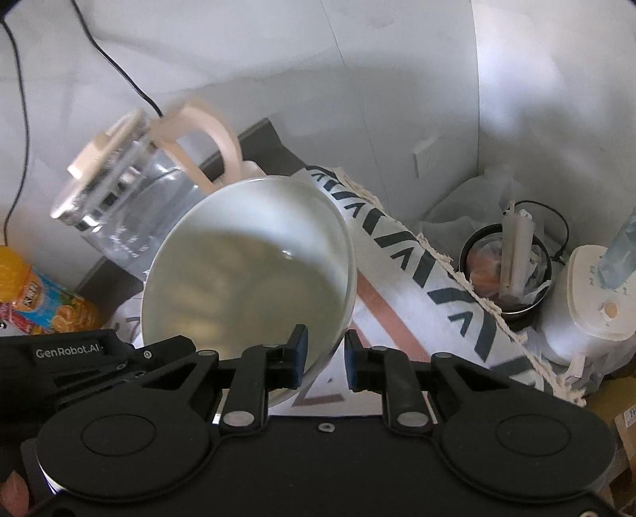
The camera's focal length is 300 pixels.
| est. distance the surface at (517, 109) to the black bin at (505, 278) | 0.42m. |
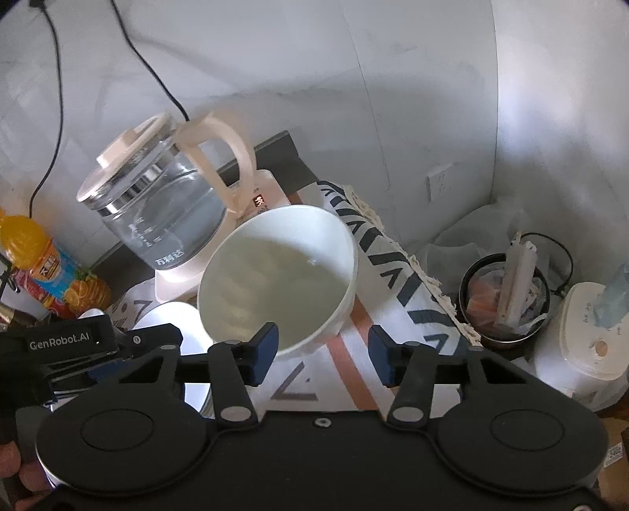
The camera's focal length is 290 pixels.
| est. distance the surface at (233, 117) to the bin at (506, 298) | 0.61m. |
